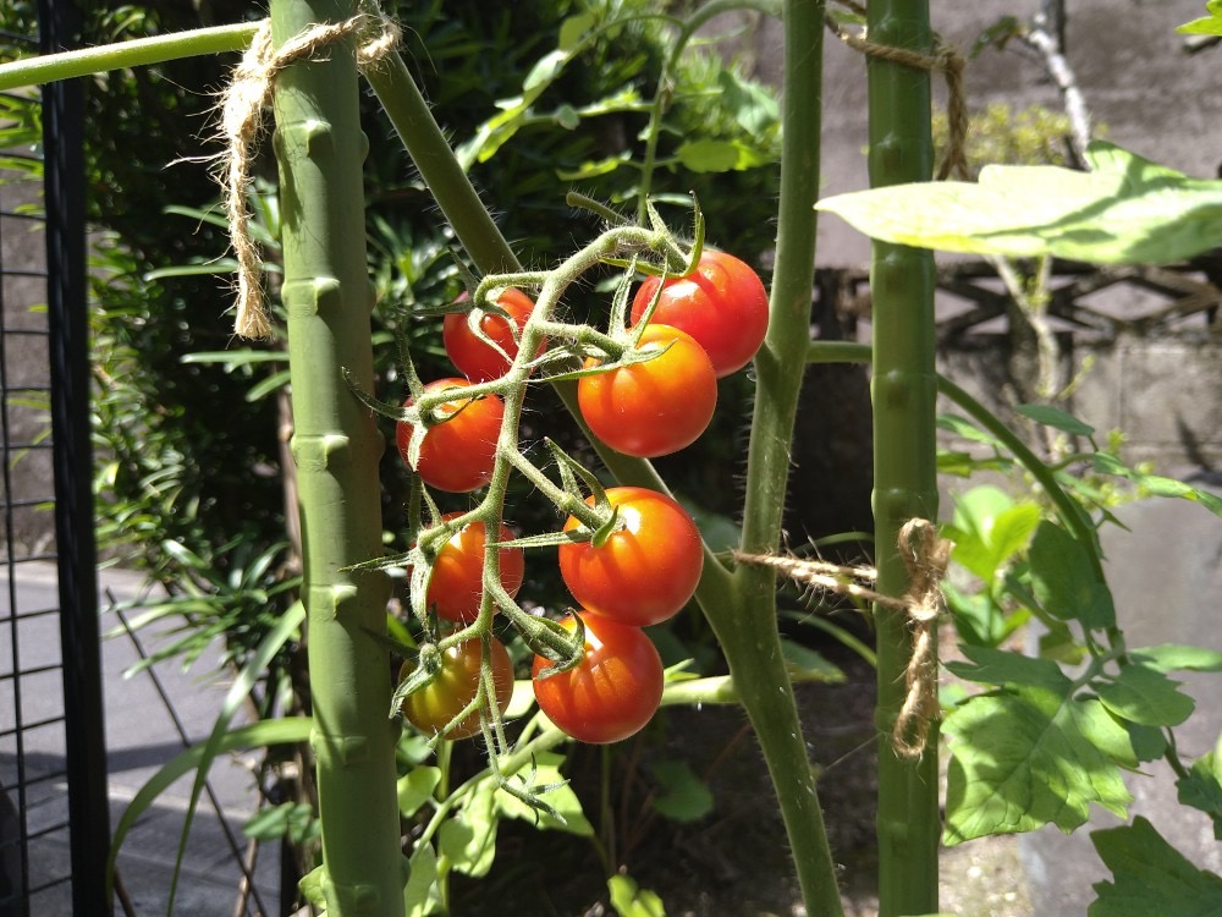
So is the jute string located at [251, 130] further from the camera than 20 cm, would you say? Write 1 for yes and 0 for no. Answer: 1
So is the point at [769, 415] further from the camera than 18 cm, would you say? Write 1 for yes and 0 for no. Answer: 1
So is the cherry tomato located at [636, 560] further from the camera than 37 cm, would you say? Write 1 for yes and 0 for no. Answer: 0
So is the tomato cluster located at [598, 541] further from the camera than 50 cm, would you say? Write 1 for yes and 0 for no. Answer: 0
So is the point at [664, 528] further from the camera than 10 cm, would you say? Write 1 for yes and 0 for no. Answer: 1
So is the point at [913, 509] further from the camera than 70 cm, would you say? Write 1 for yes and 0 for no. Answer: 0
